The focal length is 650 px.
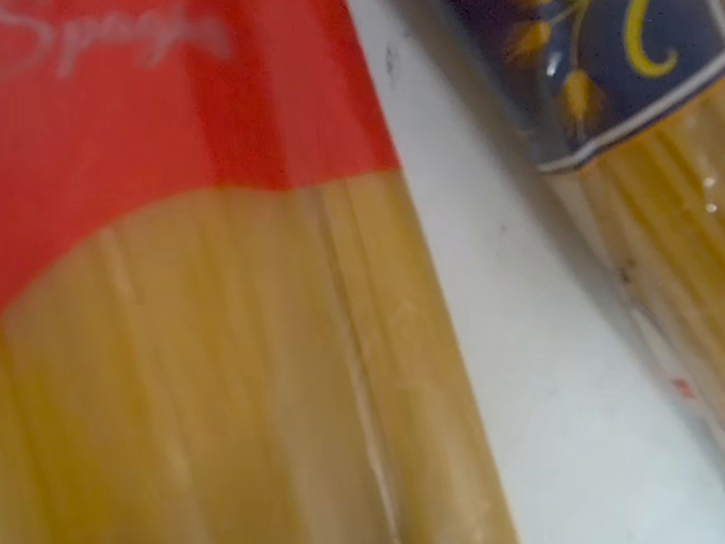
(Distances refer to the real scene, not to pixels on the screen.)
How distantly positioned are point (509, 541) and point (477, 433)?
17 mm

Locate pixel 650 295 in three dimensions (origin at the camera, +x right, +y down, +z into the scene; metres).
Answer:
(0.043, 0.003, 0.110)

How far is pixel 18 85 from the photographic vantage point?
0.068m

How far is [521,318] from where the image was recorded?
124 mm

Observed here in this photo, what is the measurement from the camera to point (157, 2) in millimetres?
76

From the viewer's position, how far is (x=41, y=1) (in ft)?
0.228

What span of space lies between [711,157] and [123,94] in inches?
3.11

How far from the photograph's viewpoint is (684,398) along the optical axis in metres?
0.129

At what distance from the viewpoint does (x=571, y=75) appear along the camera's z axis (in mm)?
98

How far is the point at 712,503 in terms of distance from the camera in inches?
5.16

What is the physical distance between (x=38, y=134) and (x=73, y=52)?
0.033 feet

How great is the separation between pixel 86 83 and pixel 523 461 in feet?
0.307

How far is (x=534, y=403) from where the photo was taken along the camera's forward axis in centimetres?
12.4

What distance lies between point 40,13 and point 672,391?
12.1cm

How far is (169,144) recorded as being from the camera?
0.244 ft

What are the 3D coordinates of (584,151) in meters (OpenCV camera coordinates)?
(0.031, -0.017, 0.102)

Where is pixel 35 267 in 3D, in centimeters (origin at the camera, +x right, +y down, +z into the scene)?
(-3.7, 0.0, 6.7)

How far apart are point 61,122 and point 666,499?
118 mm
